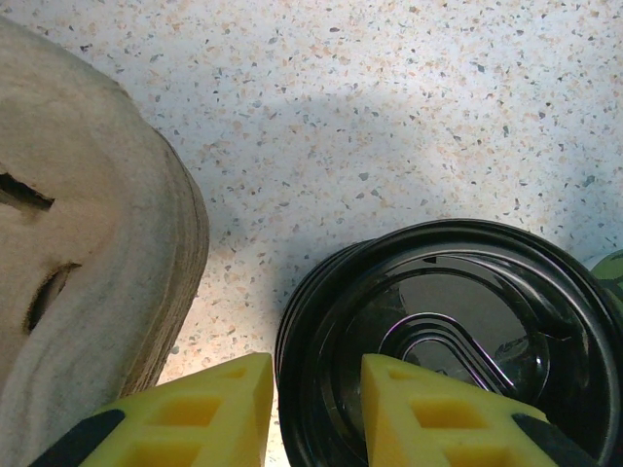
Depth-wise, of the top lid at pixel x=458, y=331 and the spot at pixel x=137, y=308, the nearer is the spot at pixel x=137, y=308.
The distance from the camera to the spot at pixel x=145, y=330 is 0.071 meters.
The nearer to the camera, of the spot at pixel x=615, y=333 and the spot at pixel x=622, y=142, is the spot at pixel x=615, y=333.
From the lens, the spot at pixel x=607, y=76 is about 0.183 meters away.
